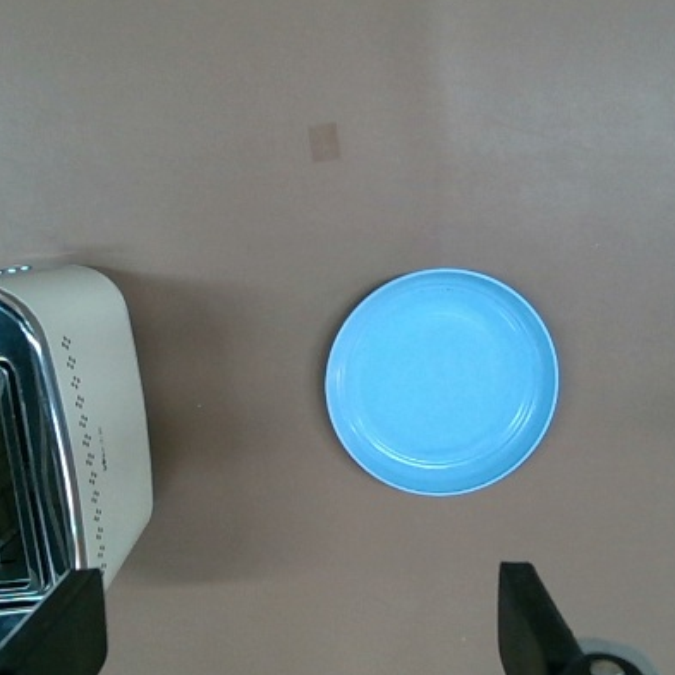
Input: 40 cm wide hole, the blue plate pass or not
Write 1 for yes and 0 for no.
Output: 1
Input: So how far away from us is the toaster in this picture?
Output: 39.1 cm
